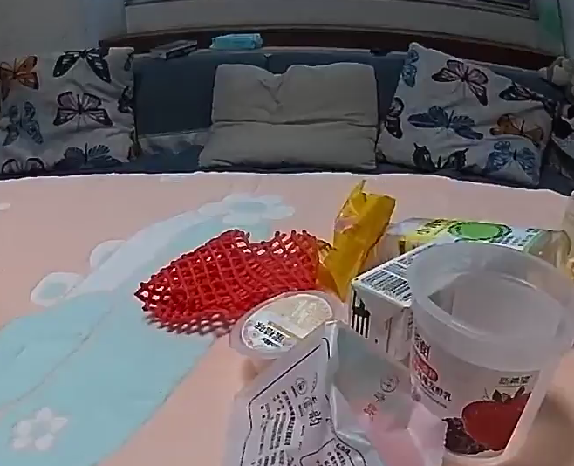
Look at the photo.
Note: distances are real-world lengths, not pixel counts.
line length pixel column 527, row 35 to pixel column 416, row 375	2.68 m
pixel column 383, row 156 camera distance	1.87 m
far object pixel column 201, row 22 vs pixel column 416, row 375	pixel column 201, row 22
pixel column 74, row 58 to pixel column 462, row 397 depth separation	1.54 m
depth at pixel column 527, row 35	2.41 m
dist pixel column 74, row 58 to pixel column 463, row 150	1.38 m
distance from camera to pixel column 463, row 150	1.77 m
